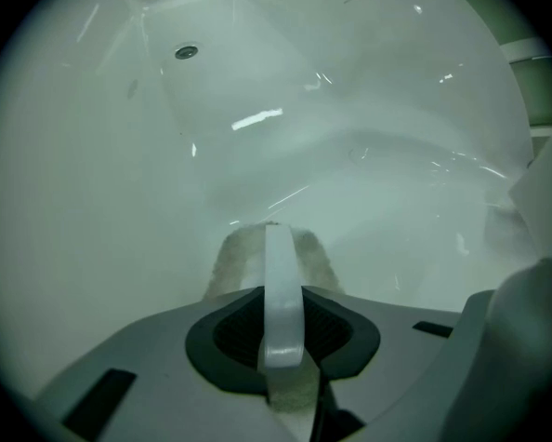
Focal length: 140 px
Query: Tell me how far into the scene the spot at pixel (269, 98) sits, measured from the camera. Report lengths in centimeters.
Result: 27.5cm.
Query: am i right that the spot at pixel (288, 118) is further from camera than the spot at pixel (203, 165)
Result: Yes.
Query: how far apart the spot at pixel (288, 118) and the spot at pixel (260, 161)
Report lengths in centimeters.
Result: 13.4cm.
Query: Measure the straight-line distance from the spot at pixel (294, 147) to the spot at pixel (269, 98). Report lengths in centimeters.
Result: 14.2cm.
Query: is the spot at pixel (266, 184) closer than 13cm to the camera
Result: No.
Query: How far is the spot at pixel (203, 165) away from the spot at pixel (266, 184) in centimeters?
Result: 13.2cm.
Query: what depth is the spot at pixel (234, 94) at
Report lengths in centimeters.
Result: 25.2cm.
